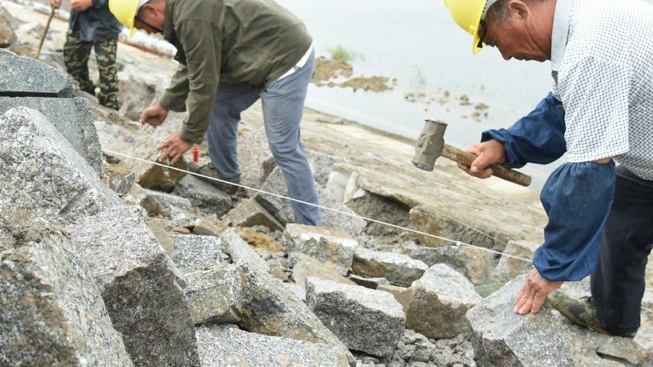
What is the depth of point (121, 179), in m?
5.059
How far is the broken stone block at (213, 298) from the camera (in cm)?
334.8
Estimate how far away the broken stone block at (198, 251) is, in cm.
402.7
